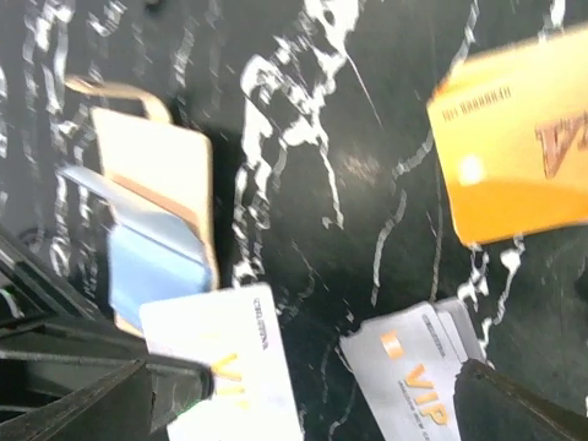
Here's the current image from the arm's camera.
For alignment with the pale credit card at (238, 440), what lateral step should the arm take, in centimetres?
2.5 centimetres to the left
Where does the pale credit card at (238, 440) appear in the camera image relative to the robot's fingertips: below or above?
below
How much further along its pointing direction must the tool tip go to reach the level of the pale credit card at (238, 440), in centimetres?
0.7 centimetres
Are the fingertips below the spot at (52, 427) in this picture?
no
